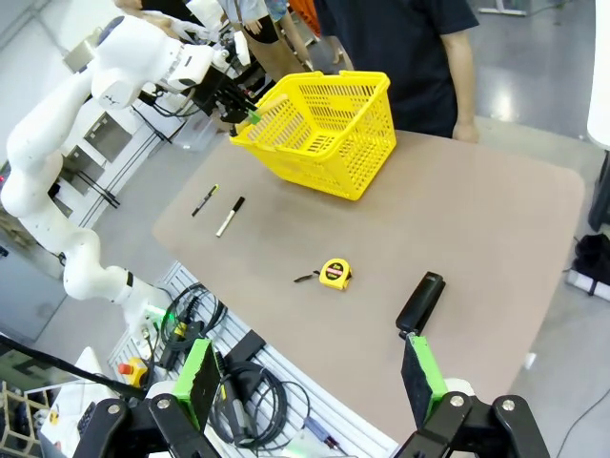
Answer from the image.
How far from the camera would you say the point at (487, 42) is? Around 2.25 metres
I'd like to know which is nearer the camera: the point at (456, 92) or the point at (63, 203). The point at (456, 92)
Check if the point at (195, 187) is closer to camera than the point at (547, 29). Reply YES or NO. YES
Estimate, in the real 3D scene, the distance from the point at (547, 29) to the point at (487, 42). Around 0.61 metres
